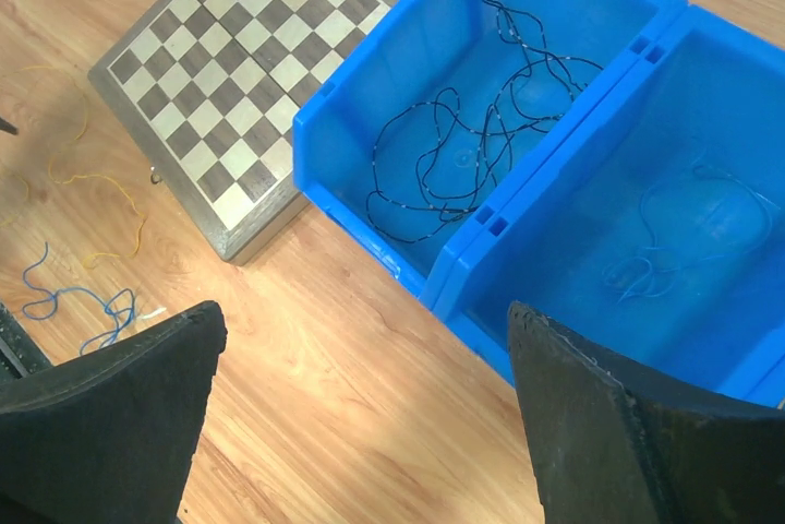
Estimate the straight-line distance from the gripper tips to the blue plastic bin at pixel <709, 139>. [cm] Roughly is fine. Leave out the unit. 32
In the direction the gripper is pointing, how far off is the chessboard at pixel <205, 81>, in cm? Roughly is fine. Leave out the unit. 35
How far is the chessboard laterally from where the fingertips are, in cm? Roughly is fine. Leave out the unit. Count right as positive. -17
